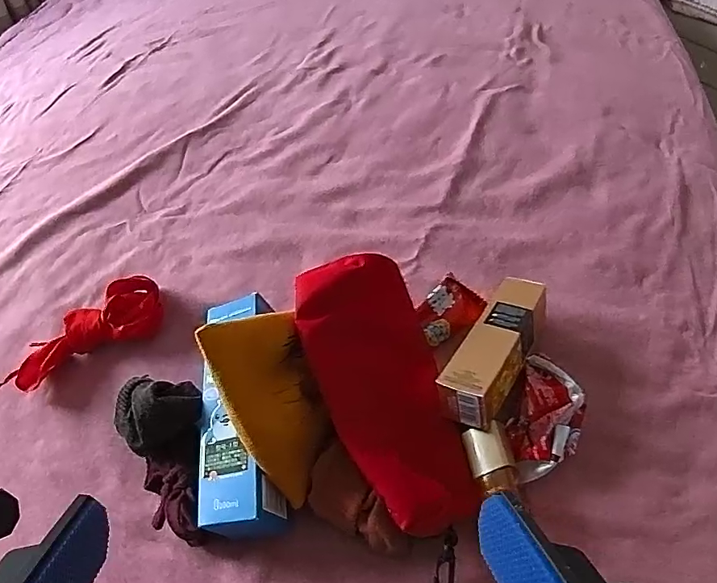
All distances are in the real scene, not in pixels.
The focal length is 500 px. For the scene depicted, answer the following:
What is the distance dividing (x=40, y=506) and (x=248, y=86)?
0.589 metres

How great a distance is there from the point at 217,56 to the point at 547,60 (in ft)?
1.707

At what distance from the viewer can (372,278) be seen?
0.354 meters

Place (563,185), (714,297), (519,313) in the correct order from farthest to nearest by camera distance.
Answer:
1. (563,185)
2. (714,297)
3. (519,313)

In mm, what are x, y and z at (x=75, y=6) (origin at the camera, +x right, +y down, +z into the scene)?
(-831, -938, 1182)

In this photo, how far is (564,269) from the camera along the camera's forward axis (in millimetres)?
432

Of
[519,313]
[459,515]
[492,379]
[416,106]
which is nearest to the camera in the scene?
[459,515]

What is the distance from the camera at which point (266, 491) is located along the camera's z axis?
285 millimetres

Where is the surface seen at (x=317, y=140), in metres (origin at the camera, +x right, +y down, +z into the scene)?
(-0.044, -0.176, 0.560)

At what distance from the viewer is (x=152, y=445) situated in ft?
1.064

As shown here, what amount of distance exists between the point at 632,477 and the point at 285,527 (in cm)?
26.5

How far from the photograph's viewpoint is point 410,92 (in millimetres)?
607

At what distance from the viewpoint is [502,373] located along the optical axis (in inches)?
12.65

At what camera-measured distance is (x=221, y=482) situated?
0.945 ft

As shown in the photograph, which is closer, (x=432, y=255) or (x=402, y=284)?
(x=402, y=284)

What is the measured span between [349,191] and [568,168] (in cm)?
24.5

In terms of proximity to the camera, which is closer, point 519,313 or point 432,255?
point 519,313

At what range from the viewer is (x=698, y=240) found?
45.1 centimetres

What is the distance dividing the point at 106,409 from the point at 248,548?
0.177m

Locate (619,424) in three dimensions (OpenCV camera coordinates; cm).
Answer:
(21.1, 9.6, 34.5)

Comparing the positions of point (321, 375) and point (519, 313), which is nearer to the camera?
point (321, 375)

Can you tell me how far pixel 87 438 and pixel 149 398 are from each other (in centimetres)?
11.0

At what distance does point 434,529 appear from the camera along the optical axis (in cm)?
27.2
